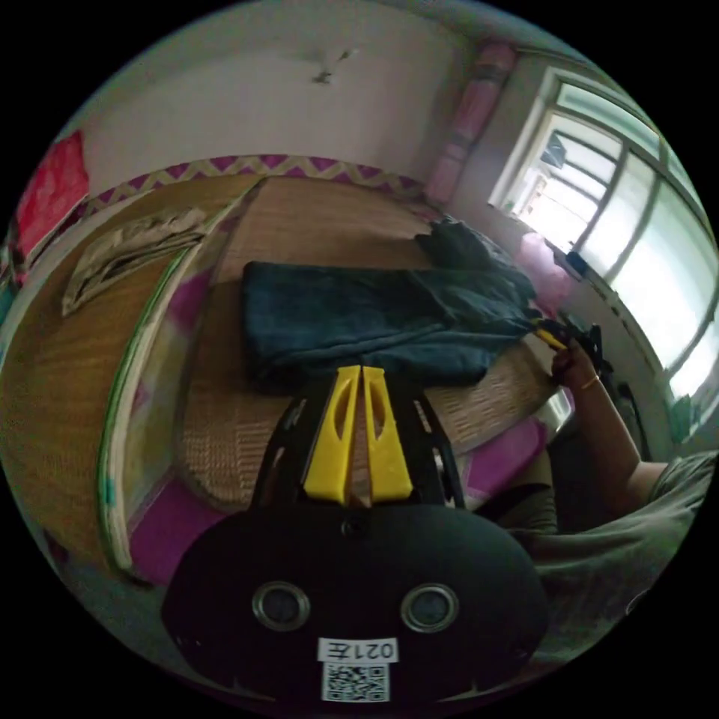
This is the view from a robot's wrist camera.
1. Is it point column 265, row 369 or point column 394, row 491 that's farther from the camera?
(A) point column 394, row 491 (B) point column 265, row 369
(B)
2. distance from camera to point column 502, row 380?
(A) 8 cm (B) 16 cm (C) 32 cm (D) 4 cm
(C)
3. Give me the depth of point column 225, row 407.
(A) 18 cm (B) 28 cm
(A)
4. Camera distance of point column 490, row 468?
(A) 96 cm (B) 47 cm (C) 23 cm (D) 195 cm
(C)
5. Does point column 502, row 329 lie farther from the camera than point column 423, row 369?
(A) No (B) Yes
(B)
6. Between point column 423, row 369 and point column 502, row 380, how far is it?
(A) 9 cm (B) 19 cm (C) 39 cm (D) 80 cm
(B)
7. Report the point-to-point distance between point column 502, row 329 and point column 225, row 407.
(A) 44 cm (B) 66 cm
(A)
